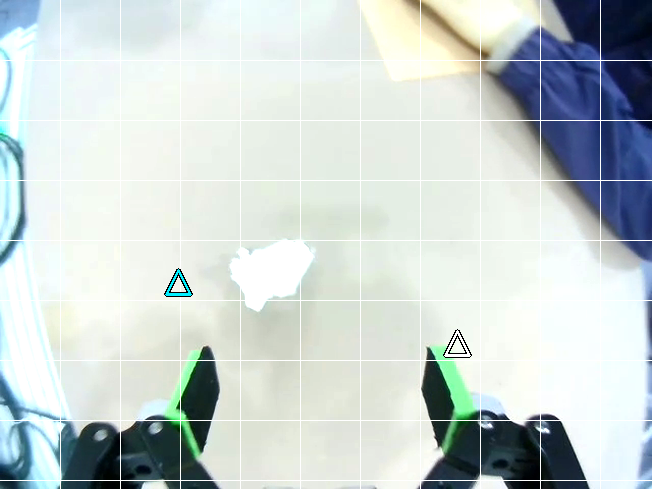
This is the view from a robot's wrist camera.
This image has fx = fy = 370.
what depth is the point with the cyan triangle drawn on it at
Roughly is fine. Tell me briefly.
Depth: 27 cm.
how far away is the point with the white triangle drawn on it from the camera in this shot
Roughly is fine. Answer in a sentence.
It's about 28 cm away.
